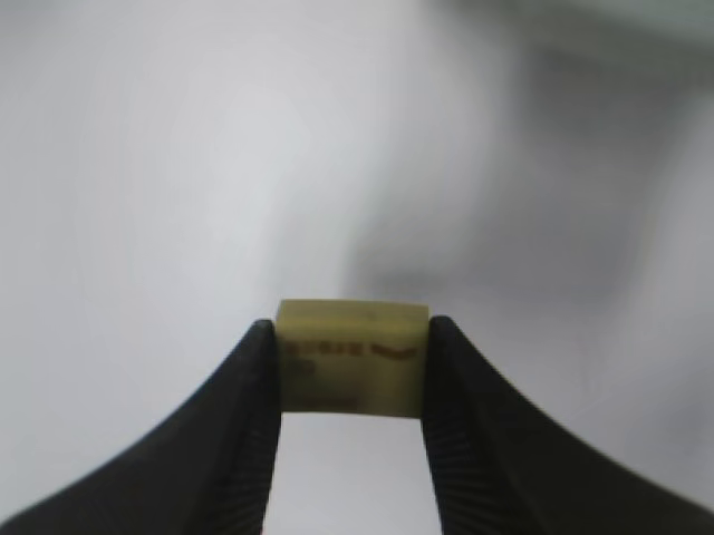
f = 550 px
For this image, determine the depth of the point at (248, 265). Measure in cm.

It's about 16.8 cm away.

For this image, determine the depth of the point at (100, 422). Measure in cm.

It's about 18.6 cm away.

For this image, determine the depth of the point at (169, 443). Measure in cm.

It's about 7.5 cm away.

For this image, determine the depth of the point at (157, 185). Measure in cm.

It's about 16.3 cm away.

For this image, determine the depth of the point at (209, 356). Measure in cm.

It's about 17.8 cm away.

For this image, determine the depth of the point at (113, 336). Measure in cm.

It's about 17.7 cm away.

